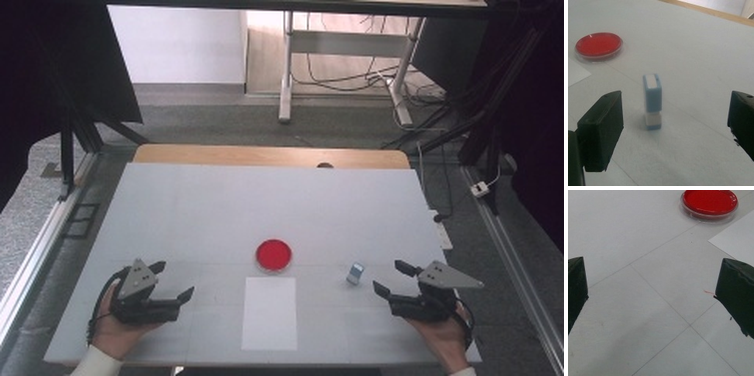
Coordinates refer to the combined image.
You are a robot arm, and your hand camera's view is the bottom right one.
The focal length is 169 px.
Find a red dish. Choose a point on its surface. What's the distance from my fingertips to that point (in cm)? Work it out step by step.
Where the fingertips would meet: at (648, 275), depth ≈ 10.8 cm
Red dish: at (710, 202), depth ≈ 23.7 cm
Forward = object depth - fingertip depth = 23.7 - 10.8 = 12.9 cm
Right of the fingertips ≈ 9.3 cm
Down from the fingertips ≈ -10.9 cm
Straight-line distance = sqrt(forward^2 + right^2 + down^2) = sqrt(12.9^2 + 9.3^2 + (-10.9)^2) = 19.3 cm
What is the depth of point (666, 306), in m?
0.159
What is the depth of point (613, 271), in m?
0.186
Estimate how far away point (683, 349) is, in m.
0.137
